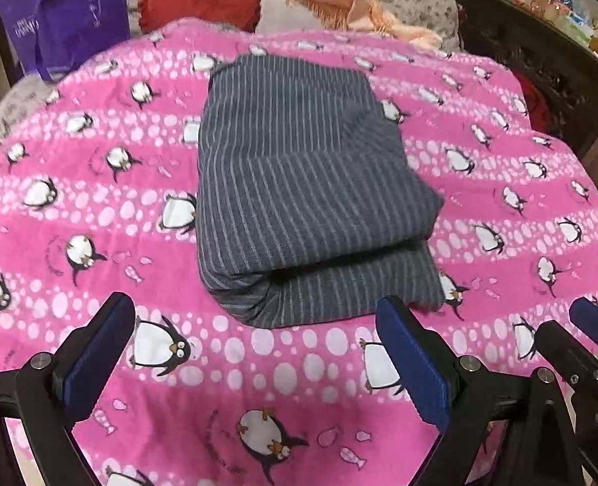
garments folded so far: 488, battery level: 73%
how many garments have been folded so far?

488 garments have been folded so far.

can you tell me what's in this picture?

a folded dark grey striped cloth lies on a pink blanket with penguins on it, with black and blue gripper fingers in the foreground.

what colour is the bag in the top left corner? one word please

purple

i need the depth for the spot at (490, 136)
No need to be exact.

47 cm

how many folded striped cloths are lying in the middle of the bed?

just one

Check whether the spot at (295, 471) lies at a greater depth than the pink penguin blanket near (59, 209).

No

